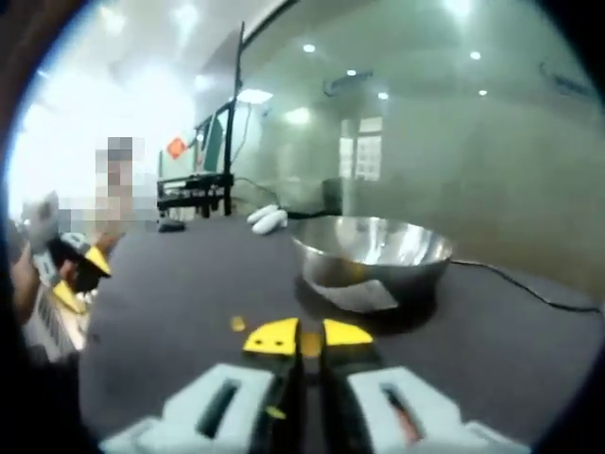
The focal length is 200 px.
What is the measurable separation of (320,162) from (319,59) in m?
0.485

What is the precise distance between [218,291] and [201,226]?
0.408m

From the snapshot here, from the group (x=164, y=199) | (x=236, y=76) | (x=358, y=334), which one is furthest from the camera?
(x=164, y=199)

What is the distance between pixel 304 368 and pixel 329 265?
0.095m

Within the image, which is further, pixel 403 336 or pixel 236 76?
pixel 236 76

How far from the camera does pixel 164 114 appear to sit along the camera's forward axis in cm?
205.7

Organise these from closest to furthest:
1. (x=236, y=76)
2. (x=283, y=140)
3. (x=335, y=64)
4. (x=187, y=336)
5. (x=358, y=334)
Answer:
(x=358, y=334), (x=187, y=336), (x=236, y=76), (x=335, y=64), (x=283, y=140)

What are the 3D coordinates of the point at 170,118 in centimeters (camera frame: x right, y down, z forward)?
(-220.5, -173.7, 218.4)

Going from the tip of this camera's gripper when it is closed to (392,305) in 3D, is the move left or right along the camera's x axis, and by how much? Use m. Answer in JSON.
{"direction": "right", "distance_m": 0.065}

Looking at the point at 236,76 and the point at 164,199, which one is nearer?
the point at 236,76

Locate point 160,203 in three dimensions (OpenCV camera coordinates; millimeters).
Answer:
(-1378, -231, 1429)

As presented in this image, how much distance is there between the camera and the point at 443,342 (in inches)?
5.97

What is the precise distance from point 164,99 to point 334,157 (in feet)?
10.139

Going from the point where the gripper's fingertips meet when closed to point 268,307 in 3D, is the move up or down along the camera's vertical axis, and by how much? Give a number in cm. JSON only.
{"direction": "down", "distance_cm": 4.0}

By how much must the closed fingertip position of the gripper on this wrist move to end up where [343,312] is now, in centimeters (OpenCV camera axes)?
(2.8, 4.4, 9.3)

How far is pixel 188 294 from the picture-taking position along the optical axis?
0.226m

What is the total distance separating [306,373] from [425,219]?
0.488m

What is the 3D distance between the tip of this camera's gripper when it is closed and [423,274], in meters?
0.088

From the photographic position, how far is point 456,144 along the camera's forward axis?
0.364 m

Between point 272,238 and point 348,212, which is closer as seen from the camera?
point 272,238

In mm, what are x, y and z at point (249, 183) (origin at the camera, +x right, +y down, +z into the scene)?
(-406, -297, 1245)

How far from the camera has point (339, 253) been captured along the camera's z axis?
0.956 feet

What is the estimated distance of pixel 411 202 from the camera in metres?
0.506

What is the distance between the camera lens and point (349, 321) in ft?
0.673

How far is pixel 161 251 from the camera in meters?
0.354

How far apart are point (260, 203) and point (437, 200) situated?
96.0cm

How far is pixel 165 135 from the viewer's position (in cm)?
232.5
